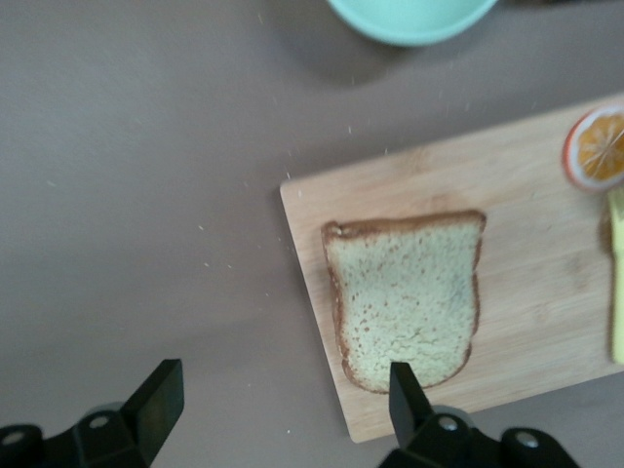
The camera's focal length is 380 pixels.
end-effector offset to the orange slice located at <595, 146> (millimeters; positive means right and down and forward): +213, -111, +116
